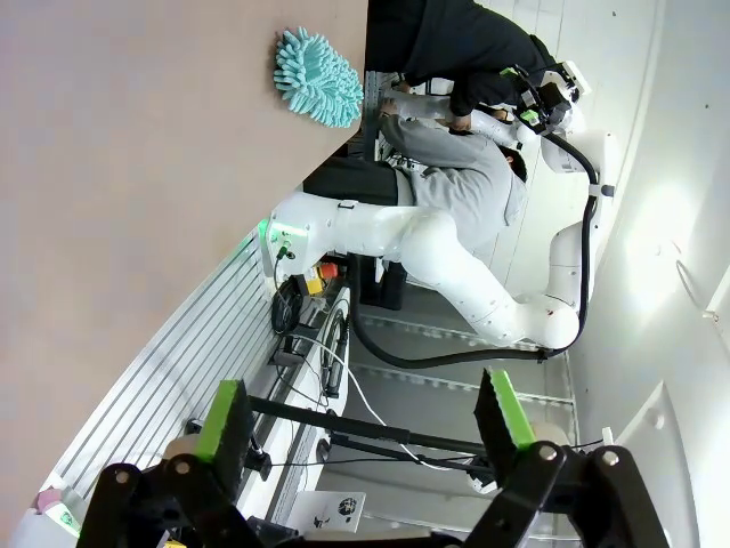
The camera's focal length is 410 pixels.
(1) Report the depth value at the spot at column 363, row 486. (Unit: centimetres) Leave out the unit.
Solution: 217.5
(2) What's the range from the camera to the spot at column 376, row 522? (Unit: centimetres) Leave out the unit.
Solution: 201.5
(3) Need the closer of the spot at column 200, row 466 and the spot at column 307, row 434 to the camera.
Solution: spot at column 200, row 466
